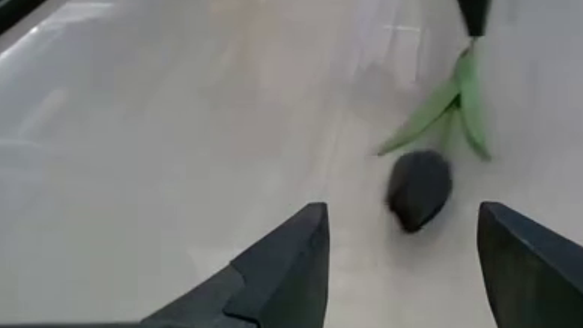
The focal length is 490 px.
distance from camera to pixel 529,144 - 0.287 m
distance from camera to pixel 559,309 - 0.066 m
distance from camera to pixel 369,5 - 0.421 m
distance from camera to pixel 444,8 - 0.406 m
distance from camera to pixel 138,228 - 0.288 m
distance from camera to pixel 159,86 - 0.377 m
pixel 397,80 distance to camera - 0.347 m
